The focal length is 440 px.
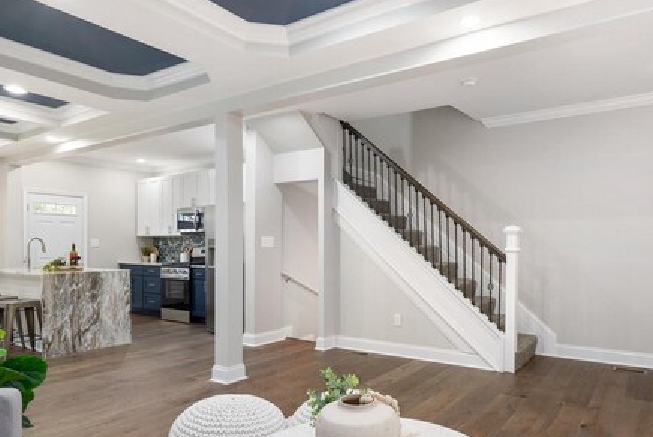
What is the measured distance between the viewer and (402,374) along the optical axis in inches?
161

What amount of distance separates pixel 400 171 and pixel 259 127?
5.72ft

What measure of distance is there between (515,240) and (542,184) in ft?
3.62

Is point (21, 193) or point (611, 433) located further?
point (21, 193)

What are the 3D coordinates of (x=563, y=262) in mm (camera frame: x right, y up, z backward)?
(2658, -492, -4629)

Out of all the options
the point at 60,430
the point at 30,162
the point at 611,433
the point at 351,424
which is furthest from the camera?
the point at 30,162

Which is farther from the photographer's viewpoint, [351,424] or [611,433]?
[611,433]

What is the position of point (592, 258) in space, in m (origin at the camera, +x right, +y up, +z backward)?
(2.88, -0.43, -4.44)

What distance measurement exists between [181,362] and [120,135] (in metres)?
2.66

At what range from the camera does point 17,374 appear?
2.04m

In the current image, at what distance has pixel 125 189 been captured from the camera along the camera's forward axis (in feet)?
28.9

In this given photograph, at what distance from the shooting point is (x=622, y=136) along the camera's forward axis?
435 cm

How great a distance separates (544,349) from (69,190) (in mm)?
7760

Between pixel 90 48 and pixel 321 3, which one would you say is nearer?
pixel 321 3

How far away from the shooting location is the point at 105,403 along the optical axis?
11.8 ft

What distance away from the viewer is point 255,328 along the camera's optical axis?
5461 mm

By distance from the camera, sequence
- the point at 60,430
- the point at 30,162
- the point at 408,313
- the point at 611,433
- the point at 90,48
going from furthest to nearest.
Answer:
the point at 30,162, the point at 408,313, the point at 90,48, the point at 60,430, the point at 611,433

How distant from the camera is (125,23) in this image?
9.95 ft

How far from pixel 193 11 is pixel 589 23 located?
2.37 meters

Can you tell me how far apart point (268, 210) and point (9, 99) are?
2.87 meters

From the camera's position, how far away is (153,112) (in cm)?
495

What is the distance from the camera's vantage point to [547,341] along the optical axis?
15.2 feet

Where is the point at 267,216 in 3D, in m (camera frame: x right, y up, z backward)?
(-0.70, 0.01, -5.68)
